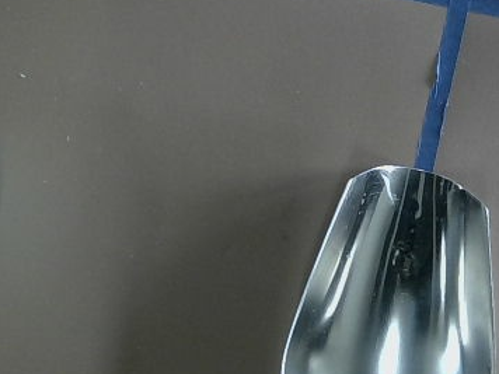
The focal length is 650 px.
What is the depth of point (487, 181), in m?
0.332
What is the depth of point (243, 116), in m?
0.335
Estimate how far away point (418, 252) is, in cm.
31.8
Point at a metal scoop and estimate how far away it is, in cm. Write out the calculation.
Position in the image: (388, 352)
Edges: (286, 347), (492, 347)
Span in pixels = 492 - 286 = 206 px
Actual span ≈ 10.0 cm
Depth = focal length * actual span / span in pixels = 650 * 10.0 / 206 = 31.6 cm
